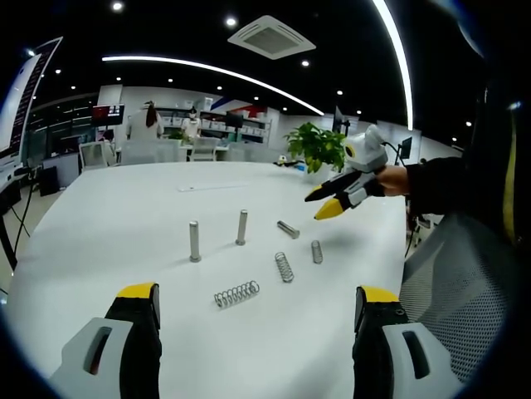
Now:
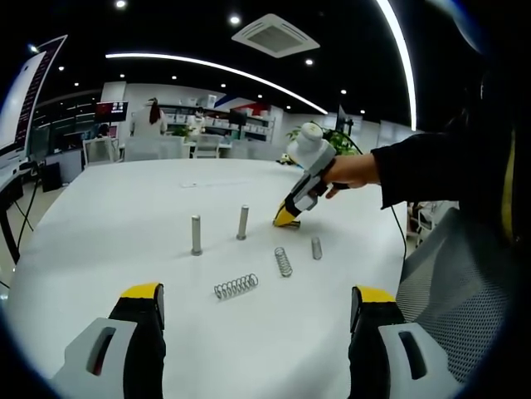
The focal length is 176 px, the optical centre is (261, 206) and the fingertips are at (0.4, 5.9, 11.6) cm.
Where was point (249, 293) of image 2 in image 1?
[250, 301]
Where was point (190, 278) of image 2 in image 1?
[189, 287]
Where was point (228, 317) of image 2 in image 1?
[229, 326]
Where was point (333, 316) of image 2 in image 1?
[335, 321]
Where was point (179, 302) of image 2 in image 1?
[179, 311]
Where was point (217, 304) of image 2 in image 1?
[218, 312]
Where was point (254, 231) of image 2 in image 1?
[253, 236]
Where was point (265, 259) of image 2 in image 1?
[265, 265]
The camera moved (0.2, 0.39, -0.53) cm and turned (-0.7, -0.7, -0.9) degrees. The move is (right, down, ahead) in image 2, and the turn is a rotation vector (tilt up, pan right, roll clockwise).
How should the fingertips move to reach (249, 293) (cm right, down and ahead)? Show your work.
Match in image 1: (250, 301)
Lens distortion: too large to triangulate
Estimated depth: about 18.6 cm
Right of the camera: about -1.4 cm
Down from the camera: about 10.2 cm
Offset = (right, down, depth) - fingertips = (-1.4, 10.2, 18.6) - (0.4, 5.9, 11.6) = (-1.8, 4.3, 7.0) cm
Between the fingers? no
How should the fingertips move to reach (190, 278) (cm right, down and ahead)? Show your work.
Match in image 1: (189, 287)
Lens distortion: too large to triangulate
Estimated depth: about 18.9 cm
Right of the camera: about -8.7 cm
Down from the camera: about 8.9 cm
Offset = (right, down, depth) - fingertips = (-8.7, 8.9, 18.9) - (0.4, 5.9, 11.6) = (-9.1, 3.0, 7.3) cm
Between the fingers? no
